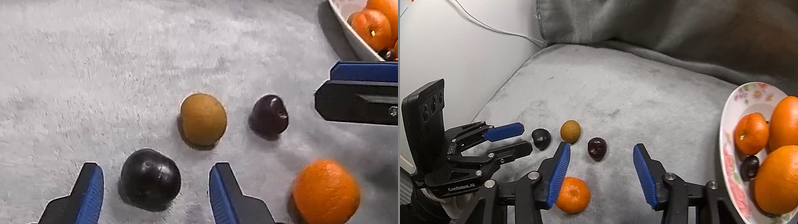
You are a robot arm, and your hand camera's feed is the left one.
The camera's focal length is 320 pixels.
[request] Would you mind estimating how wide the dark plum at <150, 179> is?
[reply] 2.7 centimetres.
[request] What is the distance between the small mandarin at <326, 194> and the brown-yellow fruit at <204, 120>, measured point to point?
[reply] 7.2 centimetres.
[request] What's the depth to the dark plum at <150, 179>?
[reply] 13.4 centimetres.
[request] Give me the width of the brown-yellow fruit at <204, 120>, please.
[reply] 2.6 centimetres.
